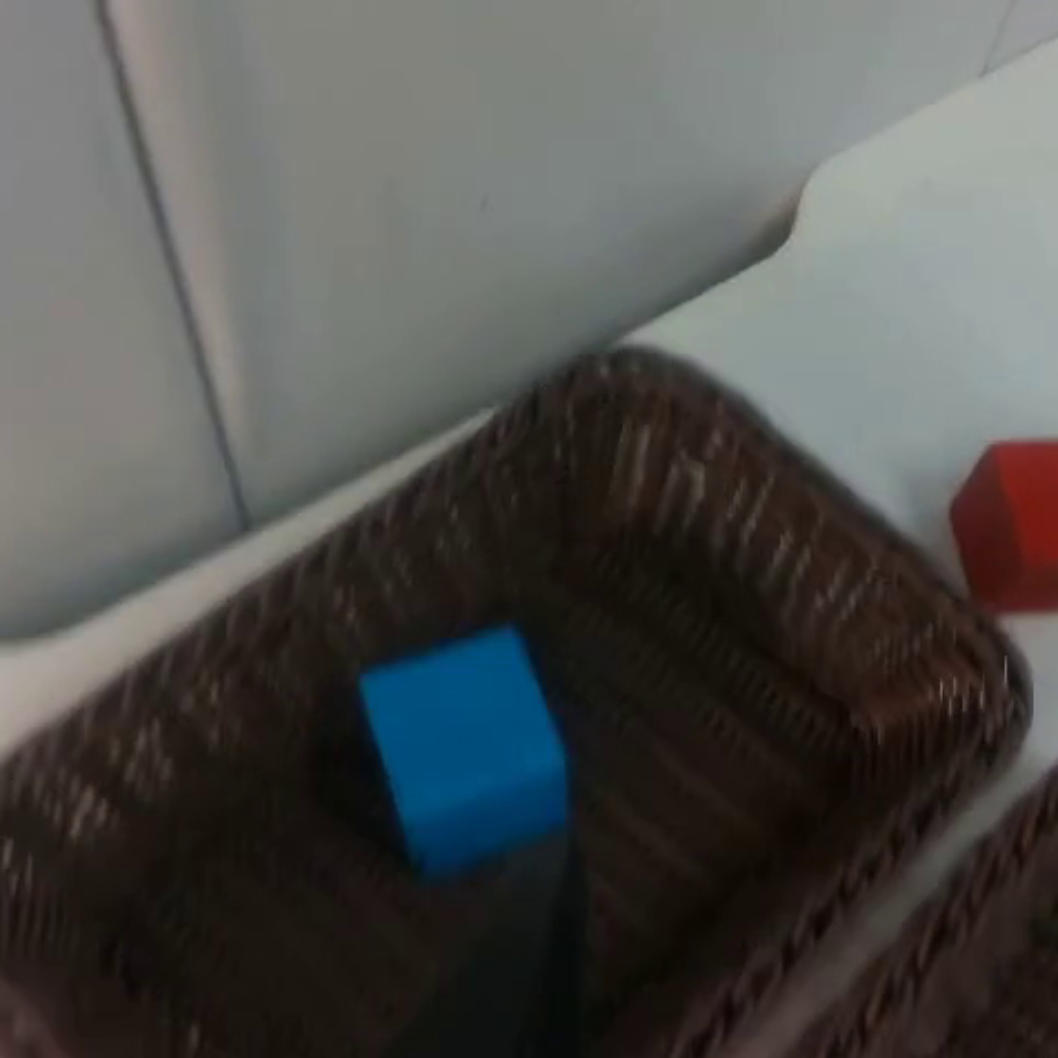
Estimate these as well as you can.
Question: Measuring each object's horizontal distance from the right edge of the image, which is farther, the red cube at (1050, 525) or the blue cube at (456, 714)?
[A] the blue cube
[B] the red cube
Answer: [A] the blue cube

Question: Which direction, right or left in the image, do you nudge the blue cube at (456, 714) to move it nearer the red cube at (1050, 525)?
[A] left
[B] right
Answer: [B] right

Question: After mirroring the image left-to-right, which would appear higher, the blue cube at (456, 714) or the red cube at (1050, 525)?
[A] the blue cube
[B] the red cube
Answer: [B] the red cube

